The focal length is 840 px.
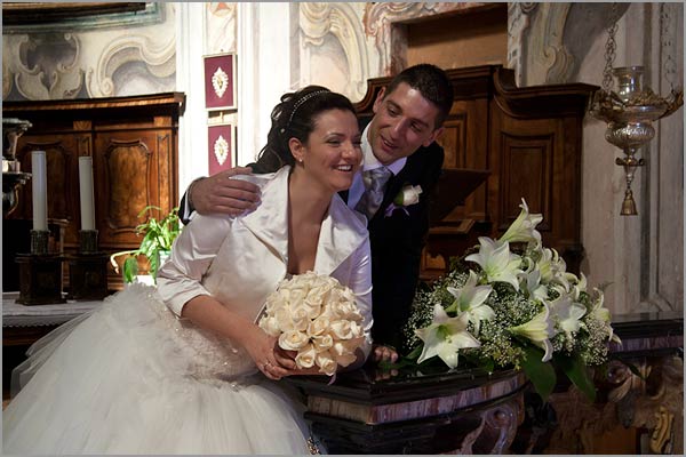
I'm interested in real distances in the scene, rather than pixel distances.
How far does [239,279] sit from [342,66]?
20.5 ft

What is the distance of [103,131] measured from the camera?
929cm

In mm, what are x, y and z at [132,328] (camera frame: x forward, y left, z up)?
(2400, 605, -287)

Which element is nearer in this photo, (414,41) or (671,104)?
(671,104)

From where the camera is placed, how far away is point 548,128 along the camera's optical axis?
6078 mm

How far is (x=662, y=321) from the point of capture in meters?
3.32

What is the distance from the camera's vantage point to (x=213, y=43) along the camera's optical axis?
352 inches

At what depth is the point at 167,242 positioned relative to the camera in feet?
16.5

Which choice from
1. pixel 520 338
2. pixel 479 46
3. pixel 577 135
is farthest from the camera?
pixel 479 46

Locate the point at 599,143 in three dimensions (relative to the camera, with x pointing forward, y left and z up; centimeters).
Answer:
(593, -182, 60)

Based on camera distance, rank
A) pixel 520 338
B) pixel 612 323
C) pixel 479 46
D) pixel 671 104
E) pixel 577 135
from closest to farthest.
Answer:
pixel 520 338 < pixel 612 323 < pixel 671 104 < pixel 577 135 < pixel 479 46

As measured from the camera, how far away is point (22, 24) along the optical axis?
387 inches

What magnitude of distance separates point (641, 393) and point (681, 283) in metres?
2.22

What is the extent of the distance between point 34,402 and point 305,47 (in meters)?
6.47

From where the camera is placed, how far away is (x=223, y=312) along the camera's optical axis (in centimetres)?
211

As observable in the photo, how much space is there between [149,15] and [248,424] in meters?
8.22

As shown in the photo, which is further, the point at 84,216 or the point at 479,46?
the point at 479,46

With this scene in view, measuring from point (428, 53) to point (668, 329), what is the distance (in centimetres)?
485

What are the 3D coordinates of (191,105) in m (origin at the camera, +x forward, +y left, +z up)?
(9.02, 1.63, 1.32)

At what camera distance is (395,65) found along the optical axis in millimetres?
7789

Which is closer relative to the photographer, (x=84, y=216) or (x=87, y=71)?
(x=84, y=216)

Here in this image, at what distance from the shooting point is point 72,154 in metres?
9.38

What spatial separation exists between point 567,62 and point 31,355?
465 cm
